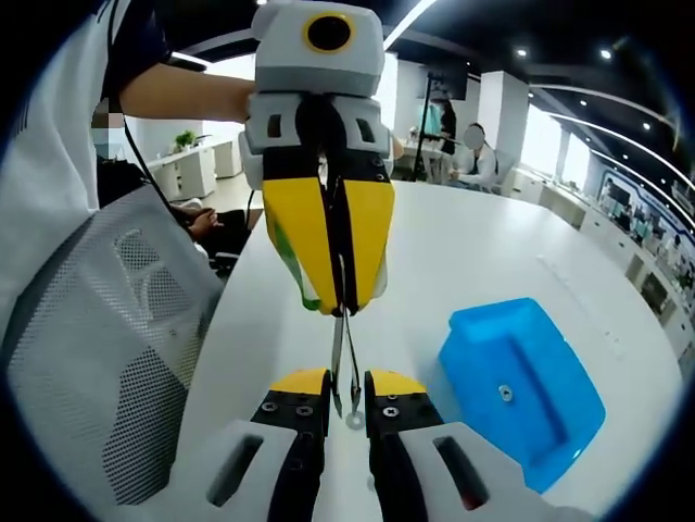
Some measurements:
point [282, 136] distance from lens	3.6 inches
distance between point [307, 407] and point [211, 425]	5.2 inches
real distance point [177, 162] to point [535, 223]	148.2 inches
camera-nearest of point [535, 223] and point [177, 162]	Point [535, 223]
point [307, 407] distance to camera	2.8 inches
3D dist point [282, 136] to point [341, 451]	7.8 inches
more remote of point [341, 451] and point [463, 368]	Point [463, 368]
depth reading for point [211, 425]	4.9 inches
